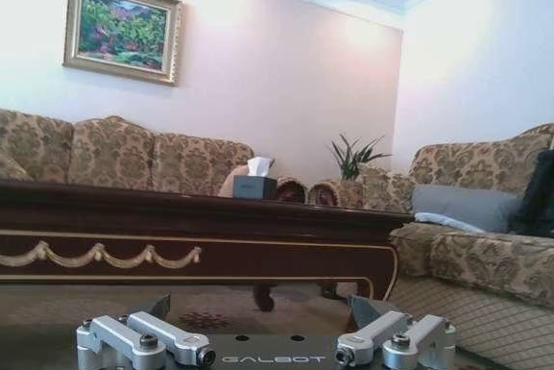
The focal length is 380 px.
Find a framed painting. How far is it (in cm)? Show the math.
Pixel: (124, 30)
Edge pixels: (67, 28), (179, 36)
Span in the image = √((179 − 67)² + (36 − 28)²) = 112 px
Real span ≈ 79.2 cm
Depth = focal length × real span ÷ span in the image = 380 × 79.2 ÷ 112 = 268.7 cm
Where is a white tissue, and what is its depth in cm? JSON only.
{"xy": [258, 164], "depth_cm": 133.7}
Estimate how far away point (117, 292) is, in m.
1.846
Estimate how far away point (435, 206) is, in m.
1.790
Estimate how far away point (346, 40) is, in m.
3.431
